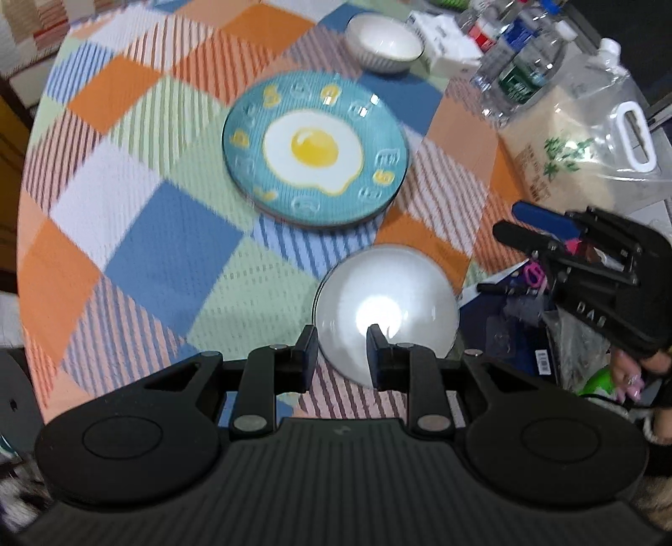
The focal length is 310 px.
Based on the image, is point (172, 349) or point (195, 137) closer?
point (172, 349)

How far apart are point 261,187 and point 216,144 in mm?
95

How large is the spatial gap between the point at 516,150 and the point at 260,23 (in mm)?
456

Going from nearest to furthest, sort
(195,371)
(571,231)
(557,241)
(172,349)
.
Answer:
(195,371)
(557,241)
(571,231)
(172,349)

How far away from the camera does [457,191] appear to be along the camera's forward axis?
1.292 ft

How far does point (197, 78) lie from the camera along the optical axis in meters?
0.336

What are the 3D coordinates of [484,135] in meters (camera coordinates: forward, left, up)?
(0.440, -0.233, 0.199)

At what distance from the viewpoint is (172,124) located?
31.4cm

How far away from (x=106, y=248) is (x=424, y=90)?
1.607 ft

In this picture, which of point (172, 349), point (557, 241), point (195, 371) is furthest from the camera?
point (172, 349)

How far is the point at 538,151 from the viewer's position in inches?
14.10

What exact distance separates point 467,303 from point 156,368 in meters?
0.355

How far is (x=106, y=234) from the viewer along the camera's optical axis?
267 millimetres

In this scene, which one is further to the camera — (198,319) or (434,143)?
(434,143)

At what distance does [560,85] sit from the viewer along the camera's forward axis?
314 millimetres

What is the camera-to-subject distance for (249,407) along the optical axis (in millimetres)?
65

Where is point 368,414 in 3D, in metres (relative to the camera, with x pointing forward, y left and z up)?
(0.299, -0.028, -0.165)

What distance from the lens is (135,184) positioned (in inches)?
11.33

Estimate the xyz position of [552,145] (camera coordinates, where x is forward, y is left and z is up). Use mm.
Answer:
(331, -285, 153)

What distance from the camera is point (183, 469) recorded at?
1.61 inches

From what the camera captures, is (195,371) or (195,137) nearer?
(195,371)

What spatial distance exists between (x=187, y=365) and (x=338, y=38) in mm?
515

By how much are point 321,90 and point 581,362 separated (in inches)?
19.57
